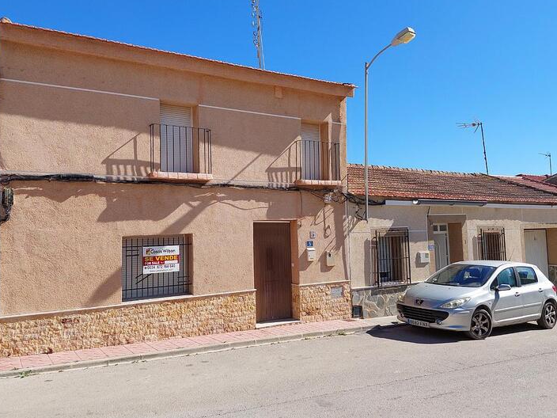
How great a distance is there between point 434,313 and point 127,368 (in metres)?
5.81

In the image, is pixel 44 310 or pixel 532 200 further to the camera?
pixel 532 200

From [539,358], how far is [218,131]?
24.0 ft

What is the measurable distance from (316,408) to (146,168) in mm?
5784

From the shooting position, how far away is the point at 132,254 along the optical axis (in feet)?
30.0

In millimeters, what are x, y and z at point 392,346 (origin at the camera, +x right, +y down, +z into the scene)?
(2124, 2569, 8857)

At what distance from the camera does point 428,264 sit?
1318 cm

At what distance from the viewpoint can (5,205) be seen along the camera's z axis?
7.78 m

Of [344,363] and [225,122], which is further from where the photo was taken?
[225,122]

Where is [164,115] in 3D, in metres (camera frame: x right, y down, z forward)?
(-2.36, -1.94, 9.74)

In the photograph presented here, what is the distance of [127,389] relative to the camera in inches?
249

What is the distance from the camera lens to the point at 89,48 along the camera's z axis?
28.3 ft

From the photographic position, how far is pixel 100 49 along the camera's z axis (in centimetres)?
875

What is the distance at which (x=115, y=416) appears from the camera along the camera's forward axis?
5257mm

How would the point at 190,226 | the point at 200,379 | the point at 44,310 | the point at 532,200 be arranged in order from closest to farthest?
the point at 200,379
the point at 44,310
the point at 190,226
the point at 532,200

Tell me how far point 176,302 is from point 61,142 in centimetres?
369

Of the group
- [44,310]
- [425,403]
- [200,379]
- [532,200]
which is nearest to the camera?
[425,403]

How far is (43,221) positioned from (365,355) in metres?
6.04

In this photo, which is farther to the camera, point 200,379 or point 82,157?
point 82,157

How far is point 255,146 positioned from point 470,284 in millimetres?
5468

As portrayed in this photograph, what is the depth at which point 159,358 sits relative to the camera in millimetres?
8112

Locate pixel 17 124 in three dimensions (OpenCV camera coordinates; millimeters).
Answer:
(-4487, -1451, 8021)

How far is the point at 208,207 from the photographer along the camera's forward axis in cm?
984
